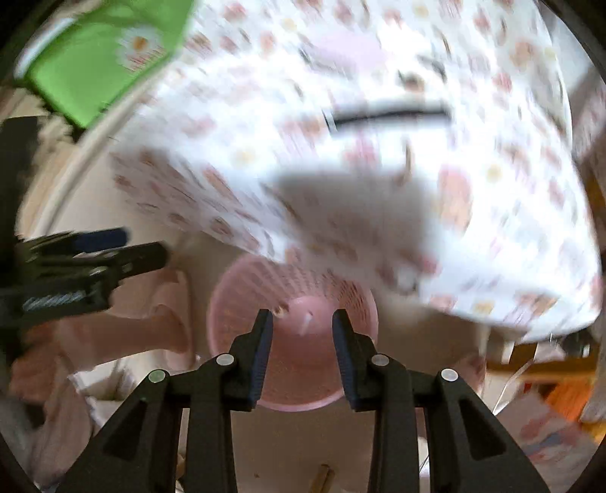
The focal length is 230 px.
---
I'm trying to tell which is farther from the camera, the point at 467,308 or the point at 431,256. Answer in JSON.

{"answer": "point at 467,308"}

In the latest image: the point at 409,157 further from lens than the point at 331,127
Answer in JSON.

{"answer": false}

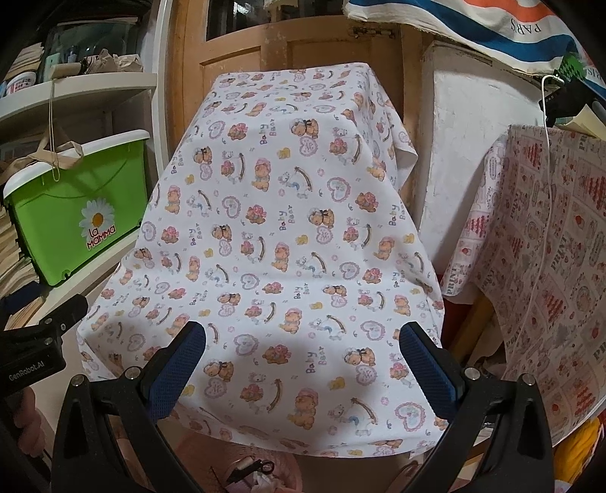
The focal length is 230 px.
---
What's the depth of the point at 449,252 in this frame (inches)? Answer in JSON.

{"answer_in": 18.3}

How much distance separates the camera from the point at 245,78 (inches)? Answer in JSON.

{"answer_in": 16.5}

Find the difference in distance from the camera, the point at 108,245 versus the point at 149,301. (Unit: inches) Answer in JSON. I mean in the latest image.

{"answer_in": 4.7}

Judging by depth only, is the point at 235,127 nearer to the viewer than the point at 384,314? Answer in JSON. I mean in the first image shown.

{"answer": true}

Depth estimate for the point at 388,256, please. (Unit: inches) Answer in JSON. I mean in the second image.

{"answer_in": 13.9}

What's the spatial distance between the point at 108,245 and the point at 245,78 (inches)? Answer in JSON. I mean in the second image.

{"answer_in": 21.3}

